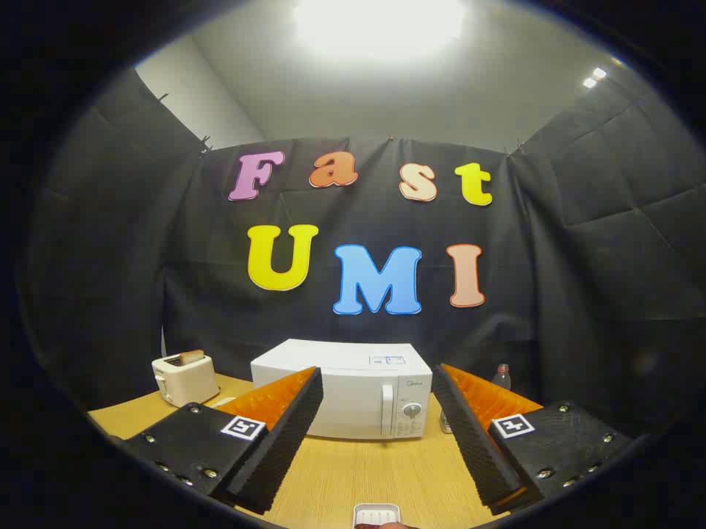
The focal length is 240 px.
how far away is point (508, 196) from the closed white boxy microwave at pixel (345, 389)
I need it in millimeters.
roughly 1144 mm

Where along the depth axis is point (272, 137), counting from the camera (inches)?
That's 95.8 in.

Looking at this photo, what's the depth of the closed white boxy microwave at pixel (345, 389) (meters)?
Close to 0.432 m.

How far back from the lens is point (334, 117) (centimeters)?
I'd say 210.0 cm.

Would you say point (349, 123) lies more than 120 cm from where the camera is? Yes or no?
yes

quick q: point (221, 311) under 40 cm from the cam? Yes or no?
no

